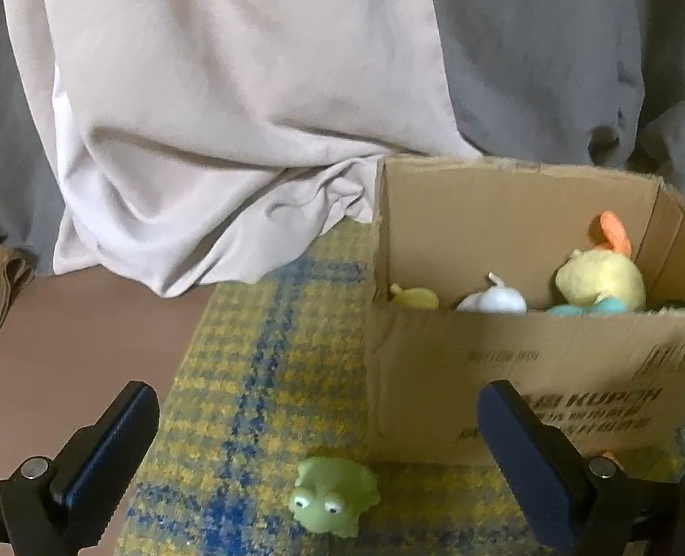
Depth of pixel (197, 440) from the viewer?
0.27 meters
Depth of the green frog toy near (333, 495) from the viewer?
0.19 meters
What's the depth to the cardboard box near (550, 390)?
0.17 meters
How far from the camera would you say pixel (93, 175) is?
0.31 meters
Find which of the round wooden table near (76, 325) and the yellow plush duck near (602, 279) lies farther from the camera.
The round wooden table
Give me the range from the camera to the yellow-and-blue plaid mat near (258, 416).
0.28 meters
From the viewpoint of this shot, is pixel (526, 156) under 0.2 meters away? Return a boolean.
False
